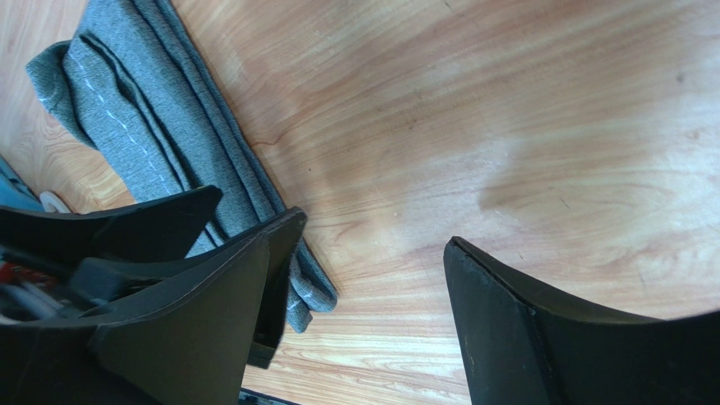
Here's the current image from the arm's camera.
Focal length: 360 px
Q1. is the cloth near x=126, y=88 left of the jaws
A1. yes

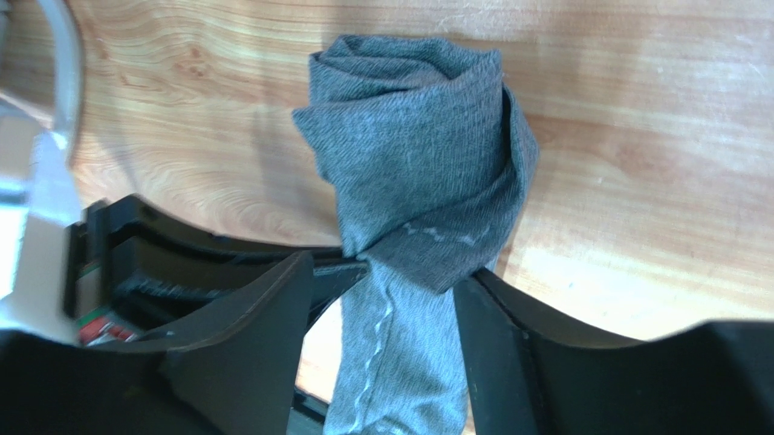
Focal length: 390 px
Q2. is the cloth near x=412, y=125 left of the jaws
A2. no

